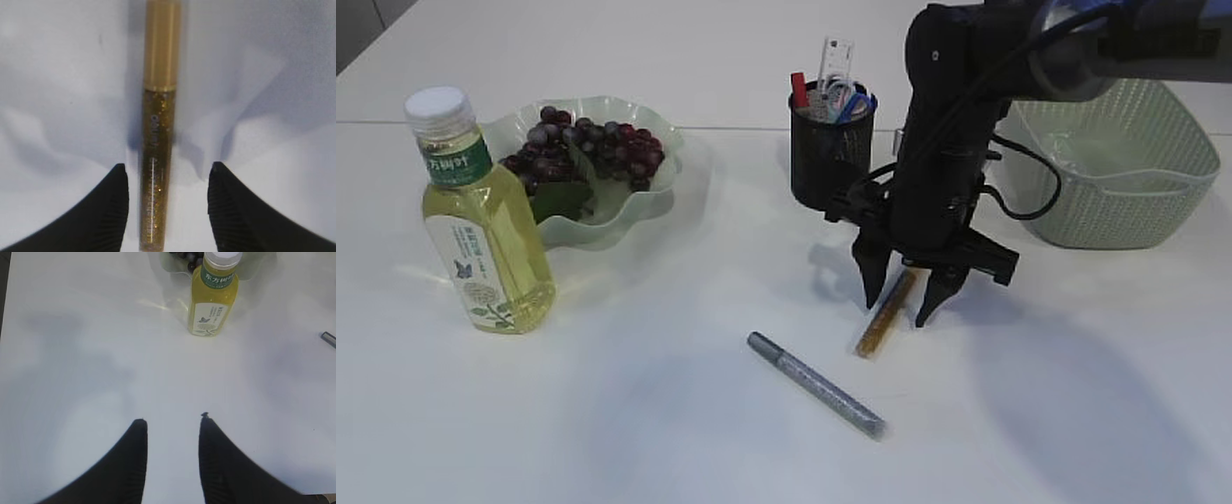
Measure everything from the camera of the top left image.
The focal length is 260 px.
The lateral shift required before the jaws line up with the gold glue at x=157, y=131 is 4 mm left.
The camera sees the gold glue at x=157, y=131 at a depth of 111 mm.
